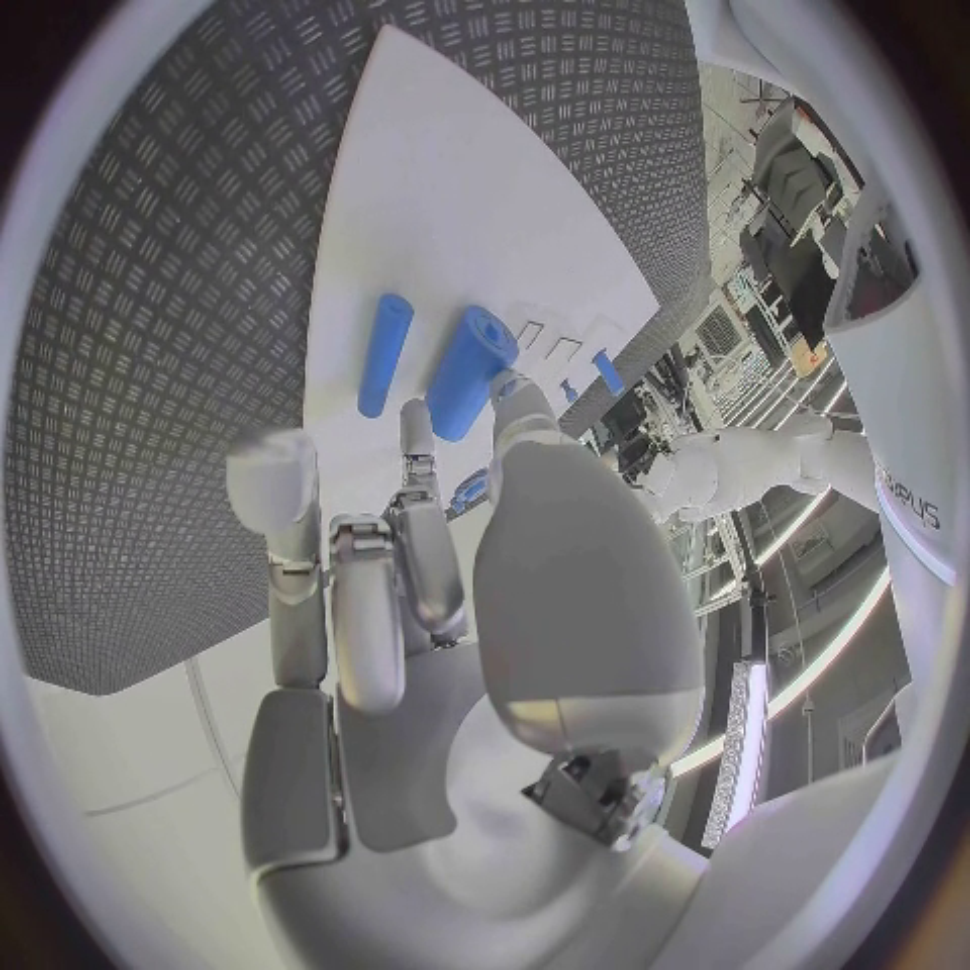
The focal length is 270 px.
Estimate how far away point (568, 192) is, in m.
0.097
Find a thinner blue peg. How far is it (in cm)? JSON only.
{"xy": [386, 354], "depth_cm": 10.0}
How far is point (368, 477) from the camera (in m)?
0.204
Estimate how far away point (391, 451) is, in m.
0.195
